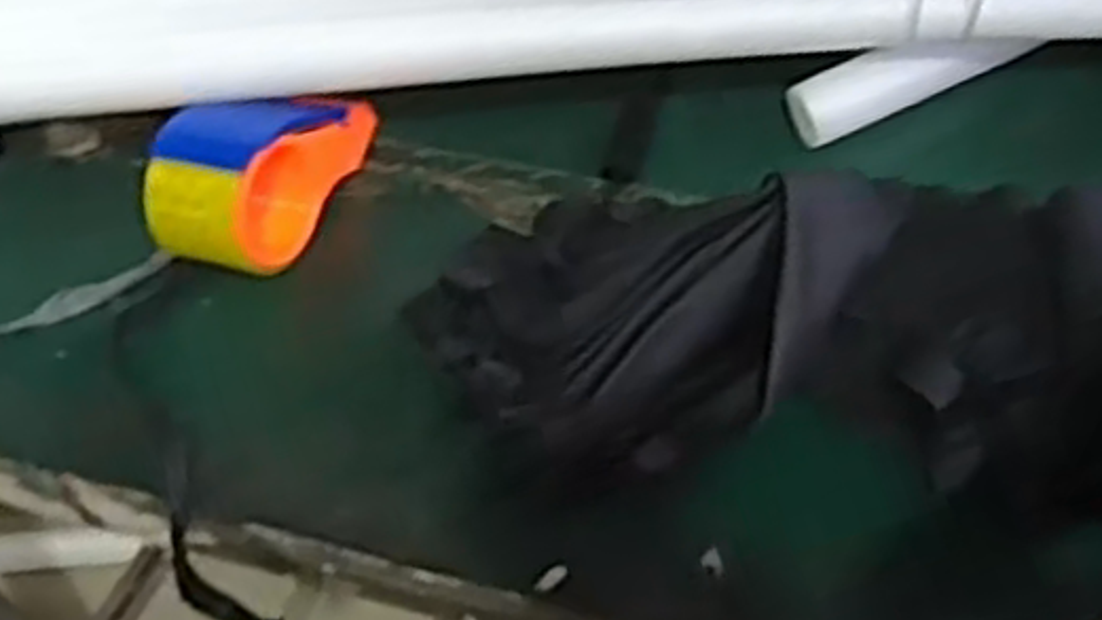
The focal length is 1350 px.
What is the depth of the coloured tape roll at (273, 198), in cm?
88.4
